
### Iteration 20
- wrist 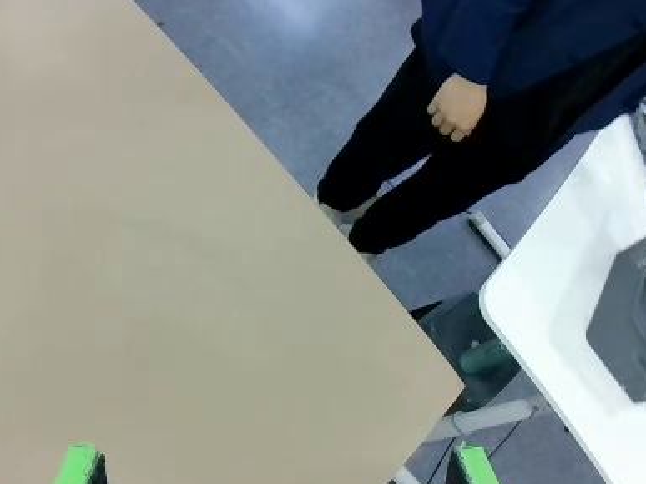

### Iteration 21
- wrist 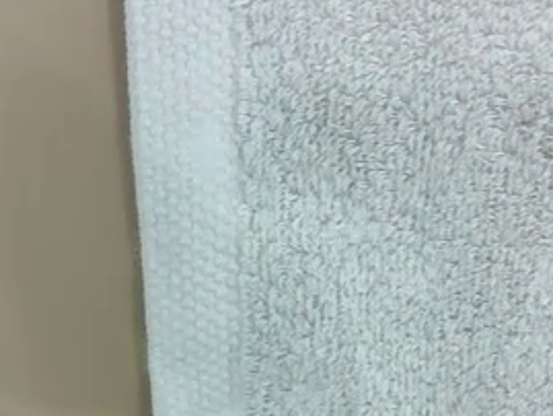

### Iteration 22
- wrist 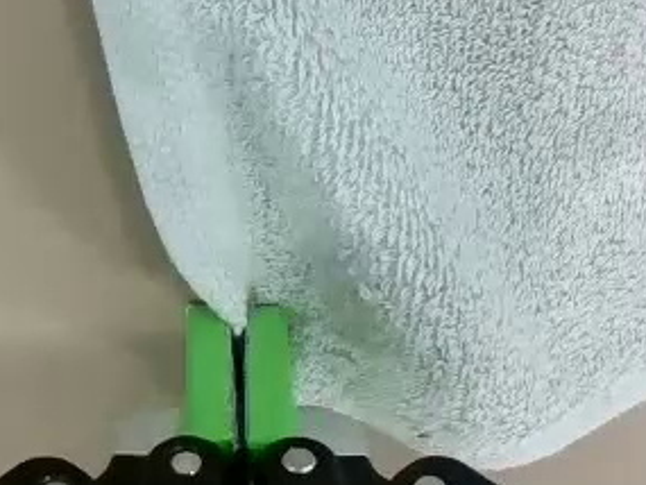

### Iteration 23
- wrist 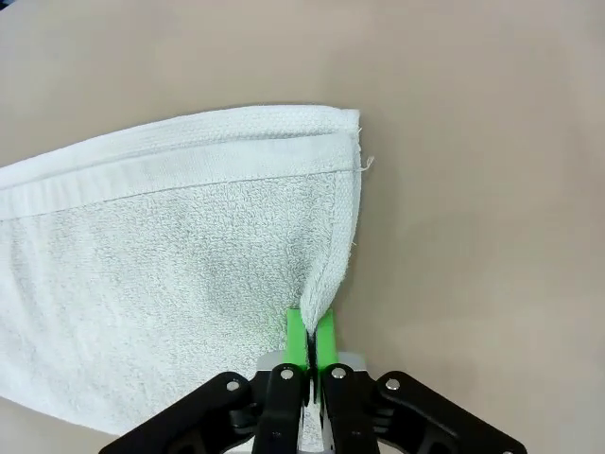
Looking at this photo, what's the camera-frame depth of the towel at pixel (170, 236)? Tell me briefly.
Depth: 14 cm.
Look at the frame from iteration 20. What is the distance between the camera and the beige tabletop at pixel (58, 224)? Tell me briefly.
Approximately 72 cm.
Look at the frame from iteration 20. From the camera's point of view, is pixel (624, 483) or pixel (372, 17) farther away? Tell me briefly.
pixel (372, 17)
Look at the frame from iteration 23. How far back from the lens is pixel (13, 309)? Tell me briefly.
Estimated at 17 cm.
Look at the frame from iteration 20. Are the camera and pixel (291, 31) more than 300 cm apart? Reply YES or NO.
NO.
